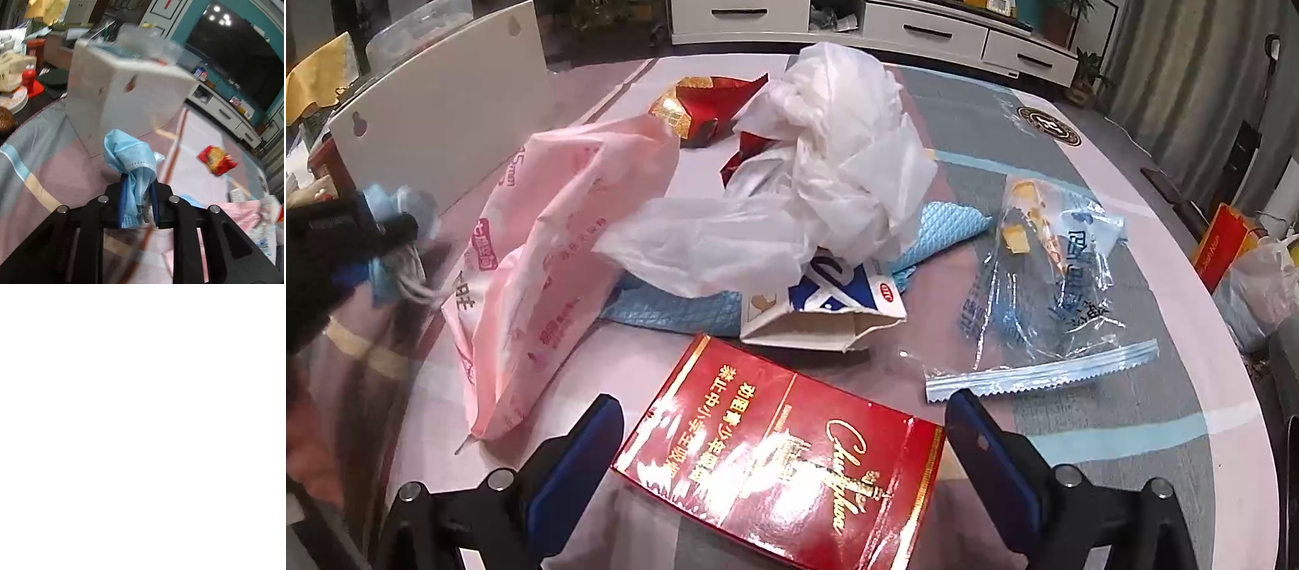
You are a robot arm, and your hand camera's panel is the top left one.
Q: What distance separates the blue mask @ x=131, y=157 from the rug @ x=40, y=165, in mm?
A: 109 mm
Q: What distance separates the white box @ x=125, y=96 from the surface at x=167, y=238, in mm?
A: 161 mm
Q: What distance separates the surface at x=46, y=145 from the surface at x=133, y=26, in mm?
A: 181 mm
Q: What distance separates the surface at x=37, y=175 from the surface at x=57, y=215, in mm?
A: 88 mm
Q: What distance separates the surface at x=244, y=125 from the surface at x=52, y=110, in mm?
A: 2148 mm
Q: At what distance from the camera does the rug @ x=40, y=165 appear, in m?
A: 0.119 m
